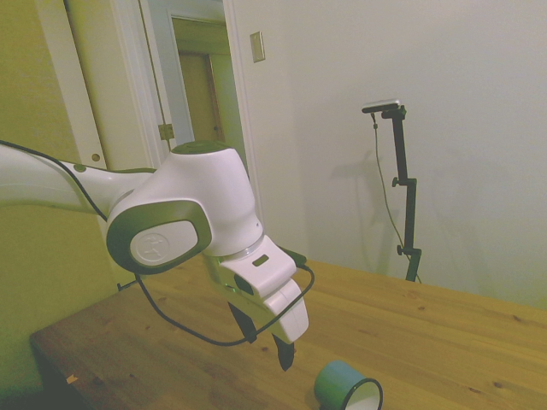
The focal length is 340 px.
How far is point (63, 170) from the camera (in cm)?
41.1
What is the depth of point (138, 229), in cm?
34.7
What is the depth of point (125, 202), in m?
0.370
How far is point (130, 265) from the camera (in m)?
0.365
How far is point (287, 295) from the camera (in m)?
0.407
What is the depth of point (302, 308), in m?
0.420
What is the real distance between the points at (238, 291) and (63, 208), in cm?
25.1
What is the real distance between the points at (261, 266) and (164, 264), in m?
0.112
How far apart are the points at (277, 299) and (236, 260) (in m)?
0.069
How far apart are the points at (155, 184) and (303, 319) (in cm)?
24.2
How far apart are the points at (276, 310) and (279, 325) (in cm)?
2.6
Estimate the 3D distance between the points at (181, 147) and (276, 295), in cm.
20.6
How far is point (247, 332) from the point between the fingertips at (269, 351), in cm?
4.7
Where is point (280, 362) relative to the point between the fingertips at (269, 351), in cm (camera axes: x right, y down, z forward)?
1.7, -0.5, -4.8
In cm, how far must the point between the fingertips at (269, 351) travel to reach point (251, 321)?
5.4
